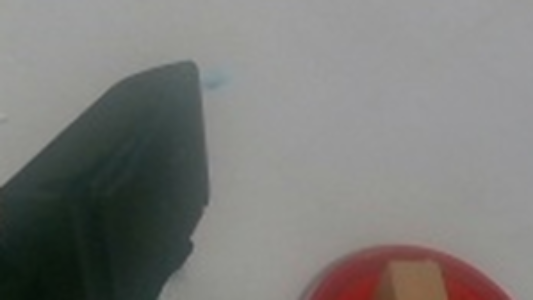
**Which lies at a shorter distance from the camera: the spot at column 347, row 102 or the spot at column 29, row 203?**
spot at column 29, row 203

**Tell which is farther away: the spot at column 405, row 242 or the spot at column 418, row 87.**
spot at column 418, row 87

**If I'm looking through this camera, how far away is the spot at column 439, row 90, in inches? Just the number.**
11.8

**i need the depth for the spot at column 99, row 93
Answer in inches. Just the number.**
10.2

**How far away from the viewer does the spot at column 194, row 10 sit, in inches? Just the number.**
12.0

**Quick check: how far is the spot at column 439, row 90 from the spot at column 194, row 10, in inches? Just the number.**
4.6

